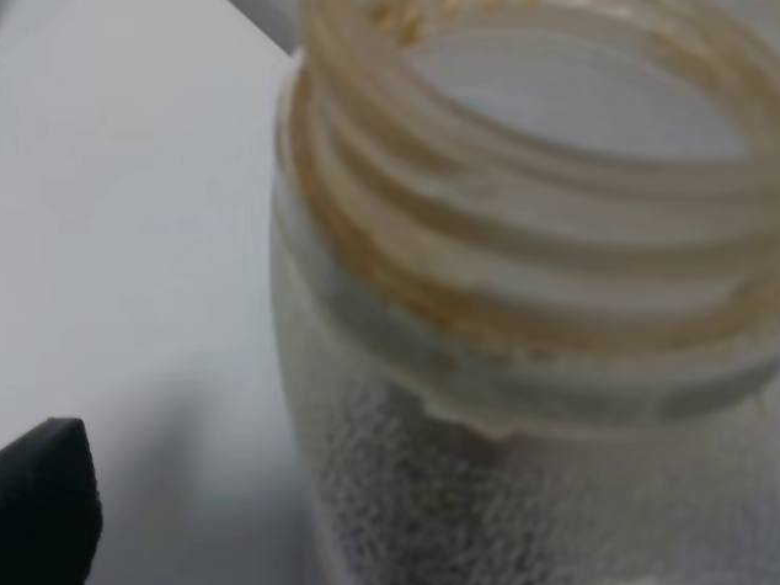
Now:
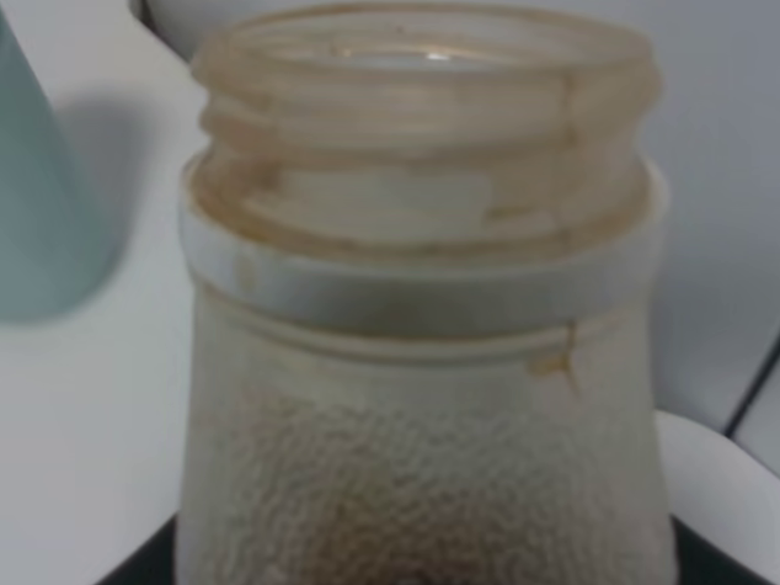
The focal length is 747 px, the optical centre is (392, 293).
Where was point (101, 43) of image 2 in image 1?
out of view
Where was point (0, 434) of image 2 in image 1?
out of view
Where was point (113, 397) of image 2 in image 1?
out of view
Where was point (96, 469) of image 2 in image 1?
out of view
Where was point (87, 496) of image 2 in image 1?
out of view
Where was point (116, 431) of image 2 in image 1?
out of view
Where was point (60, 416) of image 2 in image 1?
out of view
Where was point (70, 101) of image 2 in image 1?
out of view
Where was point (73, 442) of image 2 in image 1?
out of view
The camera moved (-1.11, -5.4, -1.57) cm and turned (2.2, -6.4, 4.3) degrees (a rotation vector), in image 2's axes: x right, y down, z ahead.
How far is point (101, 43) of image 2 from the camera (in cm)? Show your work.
Match in image 1: out of view, so can't triangulate
Estimated depth ≈ 33.9 cm
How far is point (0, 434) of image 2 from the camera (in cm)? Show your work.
Match in image 1: out of view, so can't triangulate
Estimated depth ≈ 21.3 cm
